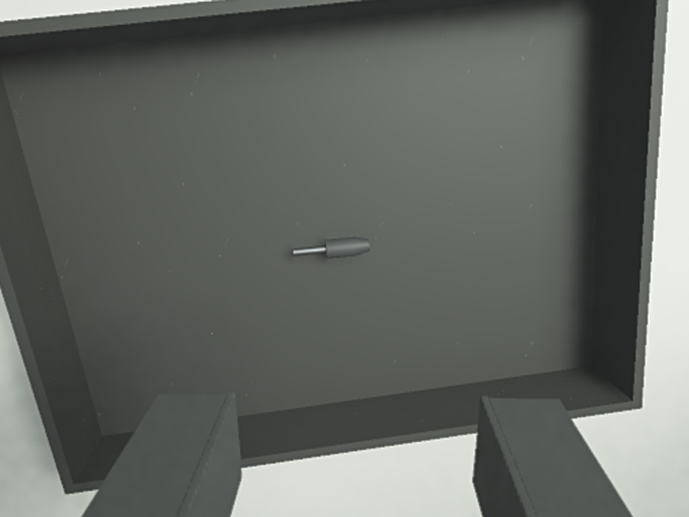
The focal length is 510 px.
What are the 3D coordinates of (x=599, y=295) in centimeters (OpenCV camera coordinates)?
(14.5, 2.1, 29.1)

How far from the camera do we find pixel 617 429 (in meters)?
0.329

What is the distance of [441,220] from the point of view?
0.909ft

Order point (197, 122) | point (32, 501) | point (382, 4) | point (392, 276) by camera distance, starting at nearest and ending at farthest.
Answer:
point (382, 4) < point (197, 122) < point (392, 276) < point (32, 501)

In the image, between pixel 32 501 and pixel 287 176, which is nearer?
pixel 287 176

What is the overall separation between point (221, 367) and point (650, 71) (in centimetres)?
25.9

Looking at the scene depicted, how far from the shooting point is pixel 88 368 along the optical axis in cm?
28.2

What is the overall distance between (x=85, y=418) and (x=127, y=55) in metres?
0.190

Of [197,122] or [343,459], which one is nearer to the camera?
[197,122]

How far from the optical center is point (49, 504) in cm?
30.6

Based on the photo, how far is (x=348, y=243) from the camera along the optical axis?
26.6 cm

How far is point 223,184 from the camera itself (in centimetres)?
26.1

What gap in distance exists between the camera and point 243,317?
282 millimetres

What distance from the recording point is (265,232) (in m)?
0.270

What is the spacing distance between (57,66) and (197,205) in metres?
0.089

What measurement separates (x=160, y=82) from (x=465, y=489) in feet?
0.985

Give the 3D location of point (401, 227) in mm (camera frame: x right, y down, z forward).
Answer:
(31, -17, 276)
